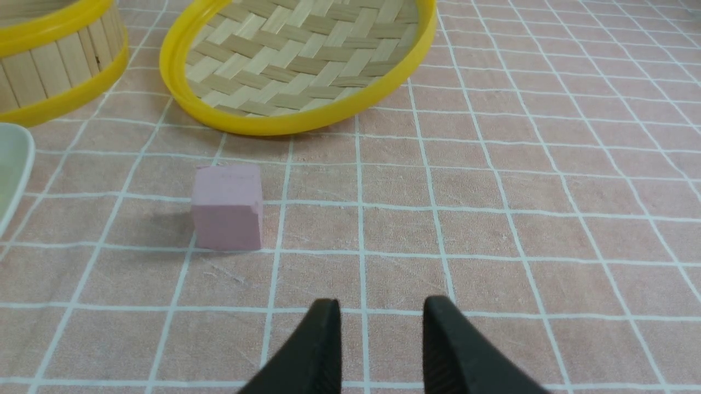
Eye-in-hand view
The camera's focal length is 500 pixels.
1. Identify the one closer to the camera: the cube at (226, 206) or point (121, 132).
The cube at (226, 206), it seems.
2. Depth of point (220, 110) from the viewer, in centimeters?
It's about 36.7 cm away.
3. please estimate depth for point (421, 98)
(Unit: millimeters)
Point (421, 98) sits about 407 mm away.
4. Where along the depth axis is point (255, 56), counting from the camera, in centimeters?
I'd say 41.4 cm.
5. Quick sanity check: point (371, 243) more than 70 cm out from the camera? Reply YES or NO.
NO.
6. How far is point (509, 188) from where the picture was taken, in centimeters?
Somewhere near 32.7 cm.
